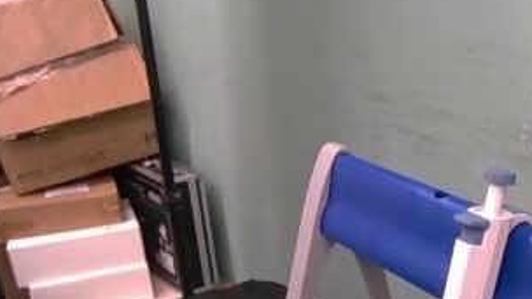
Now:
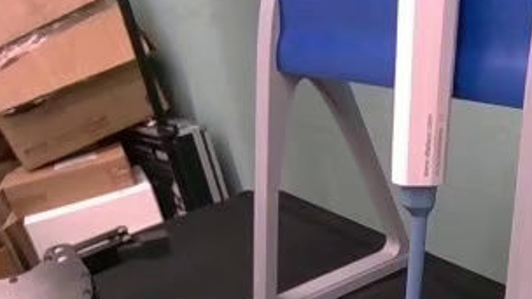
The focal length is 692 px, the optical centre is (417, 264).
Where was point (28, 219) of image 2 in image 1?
[12, 244]
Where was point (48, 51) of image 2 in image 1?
[57, 84]
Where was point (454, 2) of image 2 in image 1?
[499, 258]
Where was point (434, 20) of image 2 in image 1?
[482, 273]
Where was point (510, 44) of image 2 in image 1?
out of view
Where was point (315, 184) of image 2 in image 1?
hidden
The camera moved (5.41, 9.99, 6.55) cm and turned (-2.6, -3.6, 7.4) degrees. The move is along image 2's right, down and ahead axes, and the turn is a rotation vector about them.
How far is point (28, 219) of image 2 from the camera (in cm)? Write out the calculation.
In image 1: (12, 244)
Lens distortion: small
With the camera's turn undone = (12, 244) rotated by (2.6, 3.6, -7.4) degrees = (67, 262)
Shift in y = 262 - 219 = 43 px
Pixels from centre = 262 - 264 = -2 px
Depth = (focal length · move down - pixels from centre · move ahead) / shift = (692 · 9.99 - (-2) · 6.55) / 43 = (6913.08 - (-13.1)) / 43 = 6926.18 / 43 = 161.1 cm
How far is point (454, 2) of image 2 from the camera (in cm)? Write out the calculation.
In image 1: (499, 258)
Lens distortion: small
With the camera's turn undone = (499, 258) rotated by (2.6, 3.6, -7.4) degrees = (540, 213)
Shift in y = 213 - 2 = 211 px
Pixels from centre = 213 - 264 = -51 px
Depth = (focal length · move down - pixels from centre · move ahead) / shift = (692 · 9.99 - (-51) · 6.55) / 211 = (6913.08 - (-334.05)) / 211 = 7247.13 / 211 = 34.3 cm
